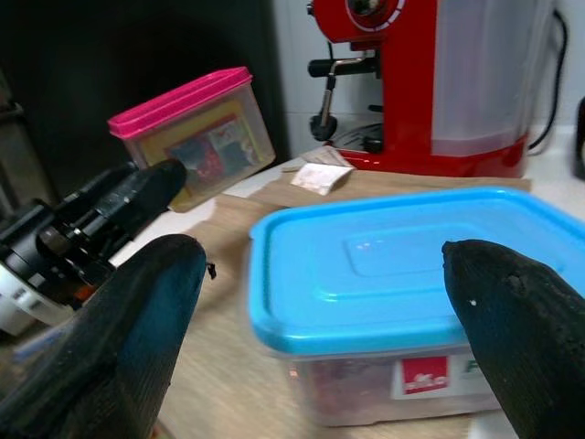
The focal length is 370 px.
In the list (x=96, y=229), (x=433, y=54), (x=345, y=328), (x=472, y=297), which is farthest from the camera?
(x=433, y=54)

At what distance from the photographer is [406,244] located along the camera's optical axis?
0.200 m

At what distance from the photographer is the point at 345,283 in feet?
0.588

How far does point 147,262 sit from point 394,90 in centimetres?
41.8

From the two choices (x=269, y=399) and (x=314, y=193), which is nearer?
(x=269, y=399)

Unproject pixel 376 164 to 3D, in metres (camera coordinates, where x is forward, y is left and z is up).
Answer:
(0.492, -0.111, 0.068)

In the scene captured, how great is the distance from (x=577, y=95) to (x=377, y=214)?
41.2 centimetres

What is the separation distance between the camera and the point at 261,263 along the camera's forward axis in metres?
0.206

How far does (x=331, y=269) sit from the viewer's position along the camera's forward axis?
19.2 centimetres

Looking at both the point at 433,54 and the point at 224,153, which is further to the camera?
the point at 433,54

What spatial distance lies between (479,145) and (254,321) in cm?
35.6

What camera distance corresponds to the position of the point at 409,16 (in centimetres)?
38.9

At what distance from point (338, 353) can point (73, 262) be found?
0.489ft

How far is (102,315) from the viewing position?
0.206 feet

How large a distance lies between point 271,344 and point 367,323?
42 millimetres

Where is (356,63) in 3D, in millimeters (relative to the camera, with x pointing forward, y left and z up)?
(505, -88, 208)

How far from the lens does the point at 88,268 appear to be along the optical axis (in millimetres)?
201

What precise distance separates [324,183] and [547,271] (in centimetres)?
42.7

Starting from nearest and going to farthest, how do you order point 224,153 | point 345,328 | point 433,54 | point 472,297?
1. point 472,297
2. point 345,328
3. point 224,153
4. point 433,54

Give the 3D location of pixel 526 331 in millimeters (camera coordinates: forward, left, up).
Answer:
(68, -43, -22)

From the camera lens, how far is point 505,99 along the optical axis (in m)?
0.397

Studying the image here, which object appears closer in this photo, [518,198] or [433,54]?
[518,198]

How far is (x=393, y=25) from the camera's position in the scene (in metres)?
0.402
